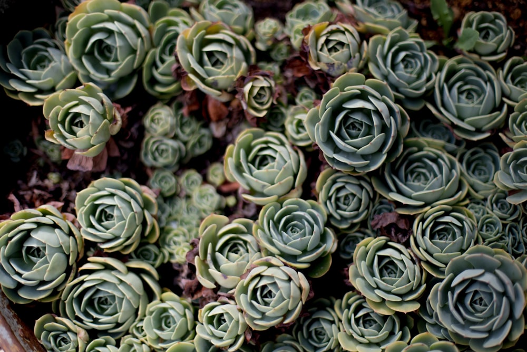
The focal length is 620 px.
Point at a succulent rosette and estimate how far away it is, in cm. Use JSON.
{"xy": [358, 124], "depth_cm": 58.7}
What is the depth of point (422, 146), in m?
0.620
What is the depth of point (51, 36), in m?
0.667
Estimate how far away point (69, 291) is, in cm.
60.6
